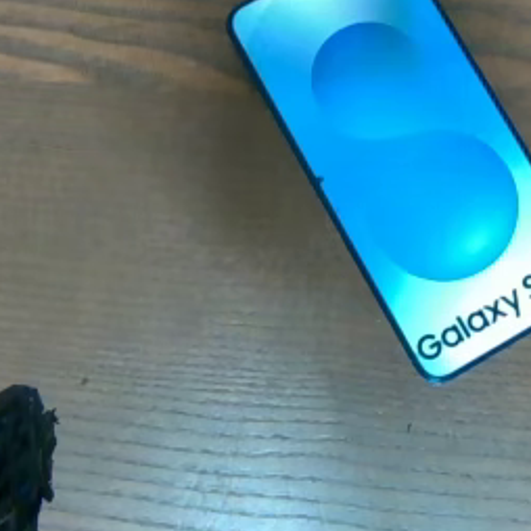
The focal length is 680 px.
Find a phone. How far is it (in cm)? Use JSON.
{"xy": [473, 258], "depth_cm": 24.7}
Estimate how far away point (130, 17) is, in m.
0.266
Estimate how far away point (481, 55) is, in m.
0.267
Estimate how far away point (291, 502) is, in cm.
24.1
